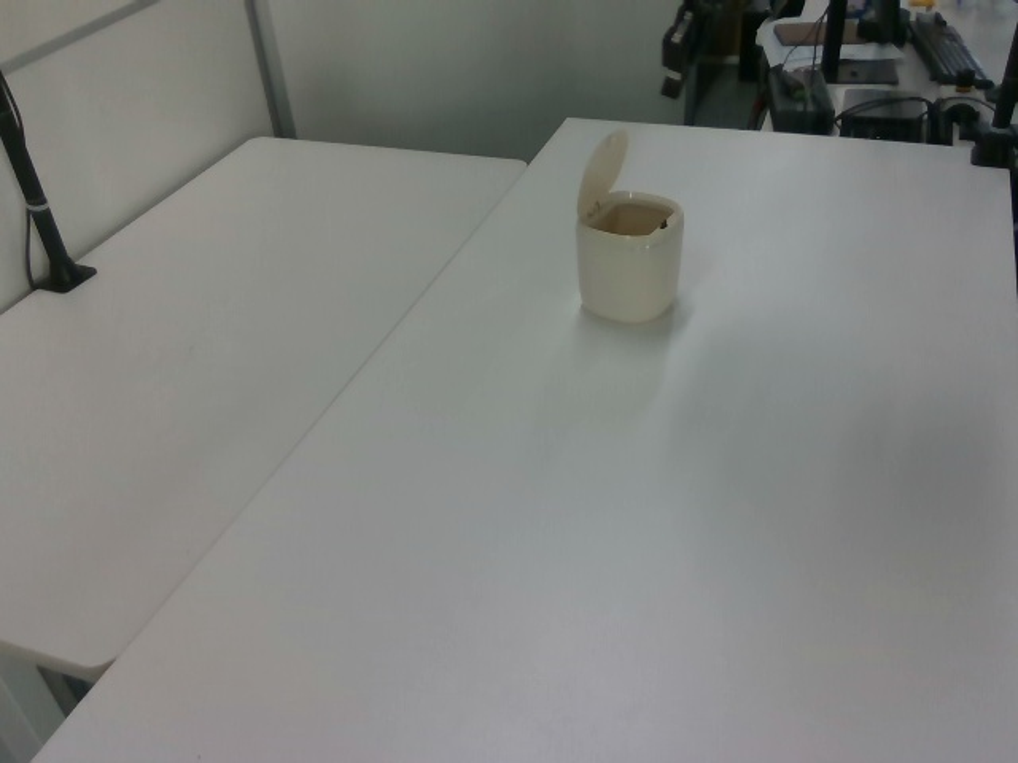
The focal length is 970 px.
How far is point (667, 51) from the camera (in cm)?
105.8
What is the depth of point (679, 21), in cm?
104.2
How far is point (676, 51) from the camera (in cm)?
104.9
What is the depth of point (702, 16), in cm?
105.2
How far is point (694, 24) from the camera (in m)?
1.04
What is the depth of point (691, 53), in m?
1.08
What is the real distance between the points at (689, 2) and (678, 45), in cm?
4.4
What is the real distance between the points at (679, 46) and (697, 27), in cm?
4.0
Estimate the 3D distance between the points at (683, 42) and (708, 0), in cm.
4.8
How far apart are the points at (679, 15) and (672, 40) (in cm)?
2.8
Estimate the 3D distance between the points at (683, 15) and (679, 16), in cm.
0.5
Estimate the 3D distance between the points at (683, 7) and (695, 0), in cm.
1.6
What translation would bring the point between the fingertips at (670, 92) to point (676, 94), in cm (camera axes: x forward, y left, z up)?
-1.0, -0.6, -0.5
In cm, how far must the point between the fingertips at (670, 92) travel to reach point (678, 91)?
1.5
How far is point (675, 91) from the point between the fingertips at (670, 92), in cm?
1.7
